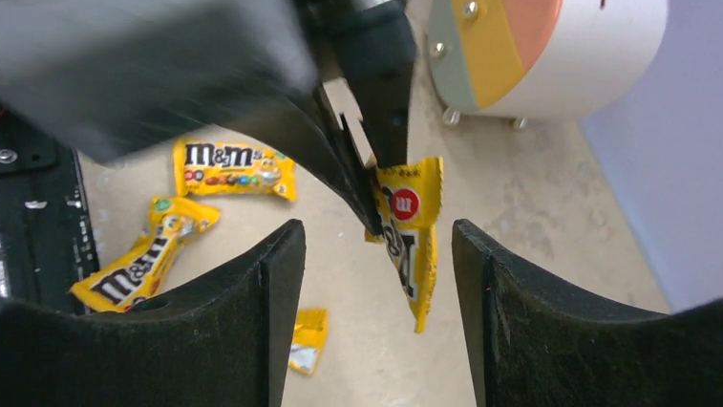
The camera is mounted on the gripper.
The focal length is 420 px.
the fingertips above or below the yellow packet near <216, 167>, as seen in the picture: below
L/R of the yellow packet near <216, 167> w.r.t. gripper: left
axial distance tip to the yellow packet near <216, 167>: 20.2 centimetres
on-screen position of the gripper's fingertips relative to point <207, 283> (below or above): above
